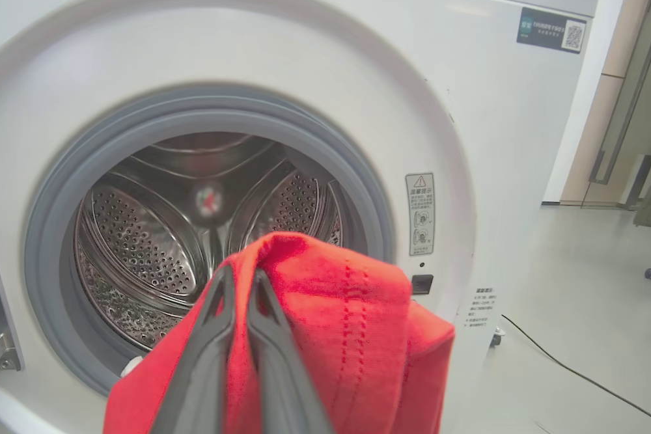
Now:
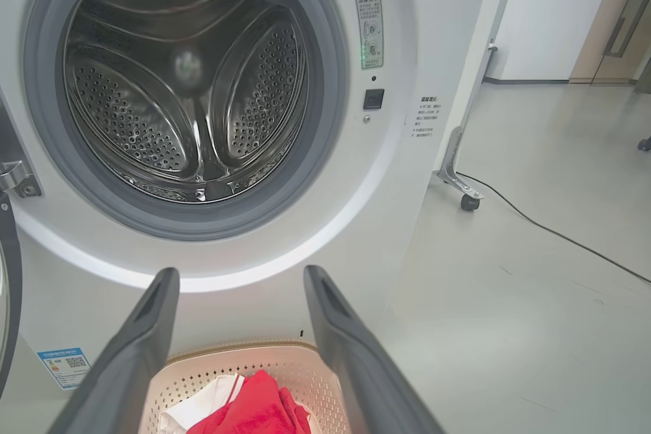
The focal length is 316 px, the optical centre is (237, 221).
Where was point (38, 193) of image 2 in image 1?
[17, 367]
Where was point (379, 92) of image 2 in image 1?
[428, 277]
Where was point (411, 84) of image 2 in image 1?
[466, 275]
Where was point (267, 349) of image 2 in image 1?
out of view
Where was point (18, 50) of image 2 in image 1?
[23, 216]
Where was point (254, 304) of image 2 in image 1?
out of view
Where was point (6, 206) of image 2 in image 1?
out of view
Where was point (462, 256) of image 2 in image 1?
[491, 409]
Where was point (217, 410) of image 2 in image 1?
out of view
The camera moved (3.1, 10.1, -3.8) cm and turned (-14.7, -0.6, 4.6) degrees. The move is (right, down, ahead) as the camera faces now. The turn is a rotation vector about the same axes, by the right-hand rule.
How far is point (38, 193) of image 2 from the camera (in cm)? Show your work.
In image 1: (17, 367)
Lens distortion: too large to triangulate
Estimated depth ≈ 33.6 cm
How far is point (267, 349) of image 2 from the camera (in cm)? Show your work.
In image 1: out of view, so can't triangulate
Estimated depth ≈ 43.9 cm
